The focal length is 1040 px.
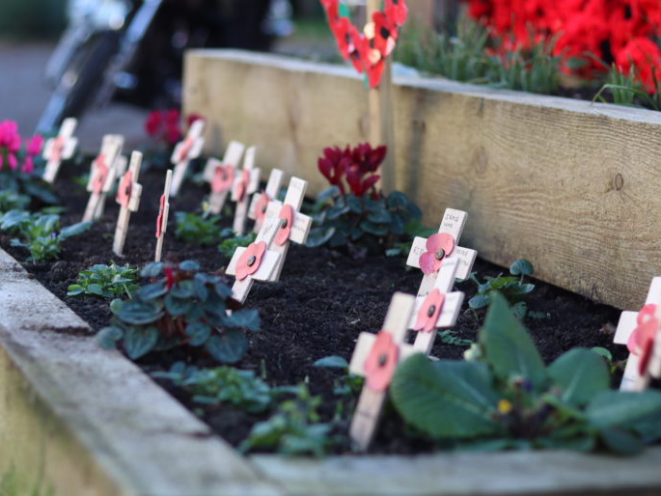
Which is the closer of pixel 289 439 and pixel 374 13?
pixel 289 439

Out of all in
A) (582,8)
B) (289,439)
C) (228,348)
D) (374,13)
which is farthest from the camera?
(582,8)

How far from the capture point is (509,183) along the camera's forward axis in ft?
9.49

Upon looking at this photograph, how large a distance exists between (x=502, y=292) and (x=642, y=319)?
65 centimetres

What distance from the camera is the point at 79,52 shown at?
6.12 m

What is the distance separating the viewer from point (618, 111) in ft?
8.58

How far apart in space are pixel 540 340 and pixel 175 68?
4.82 meters

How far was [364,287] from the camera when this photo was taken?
2.82 m

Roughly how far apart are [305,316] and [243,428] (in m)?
0.84

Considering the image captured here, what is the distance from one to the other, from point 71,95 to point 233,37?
162cm

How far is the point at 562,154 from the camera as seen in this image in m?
2.70

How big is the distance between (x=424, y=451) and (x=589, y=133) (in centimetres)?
123

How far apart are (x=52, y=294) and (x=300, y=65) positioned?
6.61 ft

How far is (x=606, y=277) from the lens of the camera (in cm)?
256

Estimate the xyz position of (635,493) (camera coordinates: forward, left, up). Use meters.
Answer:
(1.45, -0.42, -0.34)

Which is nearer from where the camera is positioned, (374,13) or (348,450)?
(348,450)

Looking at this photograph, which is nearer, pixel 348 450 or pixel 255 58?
pixel 348 450

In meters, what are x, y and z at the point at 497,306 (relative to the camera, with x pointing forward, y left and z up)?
(1.75, -0.28, -0.10)

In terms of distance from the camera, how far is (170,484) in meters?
1.39

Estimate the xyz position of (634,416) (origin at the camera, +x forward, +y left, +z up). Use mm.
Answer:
(1587, -463, -257)

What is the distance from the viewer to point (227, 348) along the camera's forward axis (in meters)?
1.99

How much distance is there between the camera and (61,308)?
2.24m

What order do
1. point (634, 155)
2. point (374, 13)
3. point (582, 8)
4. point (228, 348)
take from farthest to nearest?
point (582, 8) → point (374, 13) → point (634, 155) → point (228, 348)
